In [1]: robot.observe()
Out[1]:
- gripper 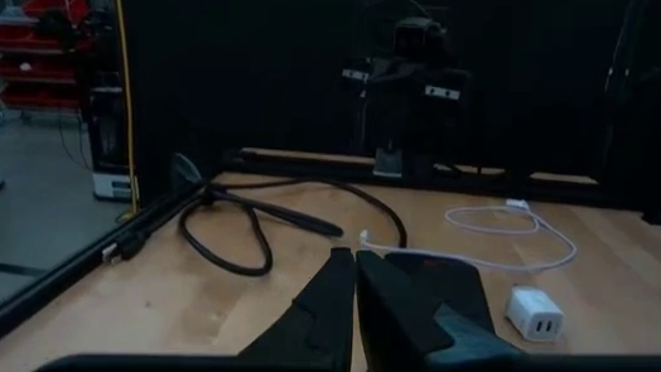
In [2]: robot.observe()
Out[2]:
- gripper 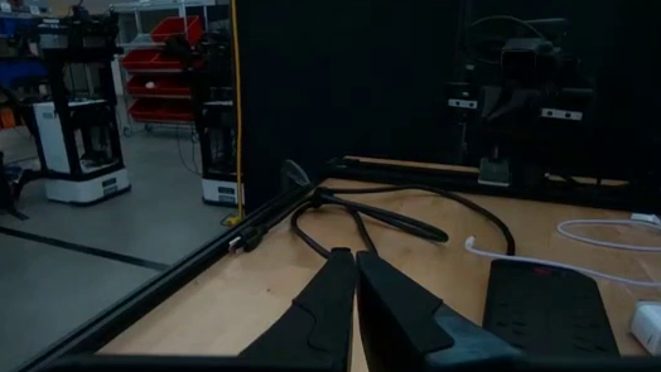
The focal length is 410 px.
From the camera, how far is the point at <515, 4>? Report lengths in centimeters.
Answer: Approximately 105.2 centimeters
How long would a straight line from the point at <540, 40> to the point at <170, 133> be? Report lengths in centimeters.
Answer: Approximately 475.0 centimeters
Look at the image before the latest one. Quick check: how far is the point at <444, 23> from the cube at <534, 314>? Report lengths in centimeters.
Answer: Approximately 40.3 centimeters
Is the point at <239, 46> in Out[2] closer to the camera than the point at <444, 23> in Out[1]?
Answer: No
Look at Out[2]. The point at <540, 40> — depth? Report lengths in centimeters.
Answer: Approximately 56.7 centimeters
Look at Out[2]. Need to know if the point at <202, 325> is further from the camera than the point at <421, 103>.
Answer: No
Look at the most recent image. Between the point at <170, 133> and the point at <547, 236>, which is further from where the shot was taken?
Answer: The point at <170, 133>
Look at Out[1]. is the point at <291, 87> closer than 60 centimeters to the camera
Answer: No
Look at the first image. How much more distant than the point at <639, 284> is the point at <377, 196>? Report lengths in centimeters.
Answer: Approximately 21.3 centimeters
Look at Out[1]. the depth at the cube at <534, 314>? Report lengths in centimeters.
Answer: Approximately 35.2 centimeters
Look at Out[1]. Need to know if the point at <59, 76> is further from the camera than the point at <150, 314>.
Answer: Yes
